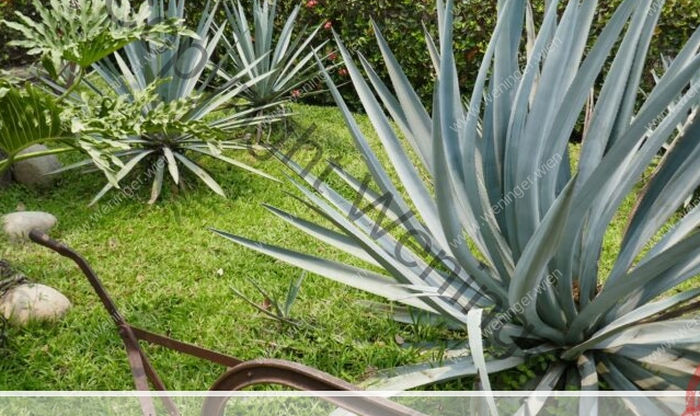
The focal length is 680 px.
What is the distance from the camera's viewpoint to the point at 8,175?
438 centimetres

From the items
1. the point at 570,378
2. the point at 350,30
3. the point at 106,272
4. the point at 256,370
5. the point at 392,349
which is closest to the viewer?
the point at 256,370

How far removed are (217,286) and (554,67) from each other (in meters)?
1.82

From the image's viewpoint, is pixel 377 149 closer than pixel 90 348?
No

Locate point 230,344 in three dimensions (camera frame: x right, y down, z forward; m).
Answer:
(-0.46, 0.53, 2.67)

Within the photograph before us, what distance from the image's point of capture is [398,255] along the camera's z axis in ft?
7.39

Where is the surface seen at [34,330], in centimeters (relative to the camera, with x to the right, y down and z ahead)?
(-126, 49, 276)

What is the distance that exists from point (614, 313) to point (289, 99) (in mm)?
4055

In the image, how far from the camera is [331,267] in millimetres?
2174

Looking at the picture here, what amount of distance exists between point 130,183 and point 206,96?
822 millimetres

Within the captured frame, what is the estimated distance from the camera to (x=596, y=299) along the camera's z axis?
1.86 meters

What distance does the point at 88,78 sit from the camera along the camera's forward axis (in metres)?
4.74

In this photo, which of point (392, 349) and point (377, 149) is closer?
point (392, 349)

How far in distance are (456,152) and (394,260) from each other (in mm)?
403

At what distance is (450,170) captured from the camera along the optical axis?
2124 mm

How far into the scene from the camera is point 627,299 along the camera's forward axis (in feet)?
6.92

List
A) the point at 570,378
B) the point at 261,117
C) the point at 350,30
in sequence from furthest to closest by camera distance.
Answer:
the point at 350,30, the point at 261,117, the point at 570,378

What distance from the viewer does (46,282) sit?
10.3ft

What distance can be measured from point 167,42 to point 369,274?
279 centimetres

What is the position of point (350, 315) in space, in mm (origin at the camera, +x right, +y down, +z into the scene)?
(0, 445, 2838)

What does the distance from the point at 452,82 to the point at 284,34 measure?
10.5 feet

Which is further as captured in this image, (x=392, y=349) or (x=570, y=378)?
(x=392, y=349)

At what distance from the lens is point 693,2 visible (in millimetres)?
5201
